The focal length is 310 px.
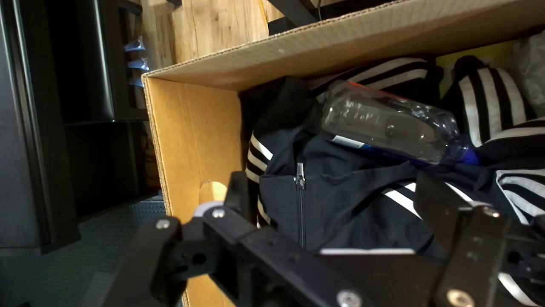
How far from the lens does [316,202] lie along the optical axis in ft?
1.121

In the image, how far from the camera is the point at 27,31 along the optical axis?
0.908 metres

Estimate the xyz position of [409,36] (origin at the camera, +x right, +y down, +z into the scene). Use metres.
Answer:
(0.114, -0.099, 0.263)

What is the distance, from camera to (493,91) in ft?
0.980

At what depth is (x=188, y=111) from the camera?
0.302m

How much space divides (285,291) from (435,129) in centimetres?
28.5

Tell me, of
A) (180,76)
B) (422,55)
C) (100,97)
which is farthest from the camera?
(100,97)

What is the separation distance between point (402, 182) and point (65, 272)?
231.9cm

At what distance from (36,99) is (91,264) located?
1.332m

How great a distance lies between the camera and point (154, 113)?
258mm

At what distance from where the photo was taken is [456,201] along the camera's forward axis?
127mm

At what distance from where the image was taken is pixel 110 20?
113.2 centimetres

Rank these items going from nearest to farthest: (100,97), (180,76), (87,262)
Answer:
(180,76) → (100,97) → (87,262)

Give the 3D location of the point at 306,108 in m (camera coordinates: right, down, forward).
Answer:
(0.037, -0.053, 0.363)

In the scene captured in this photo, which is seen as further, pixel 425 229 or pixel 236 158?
pixel 236 158

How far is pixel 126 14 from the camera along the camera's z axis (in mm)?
1590

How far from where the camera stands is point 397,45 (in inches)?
11.40

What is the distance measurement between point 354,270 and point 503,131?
0.892 feet

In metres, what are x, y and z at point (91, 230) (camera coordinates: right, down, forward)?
(-1.084, 0.455, 1.851)

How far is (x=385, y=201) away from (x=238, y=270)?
0.889ft

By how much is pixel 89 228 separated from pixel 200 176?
74.73 inches

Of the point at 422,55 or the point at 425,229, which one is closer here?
the point at 425,229

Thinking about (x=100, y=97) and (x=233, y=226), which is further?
(x=100, y=97)
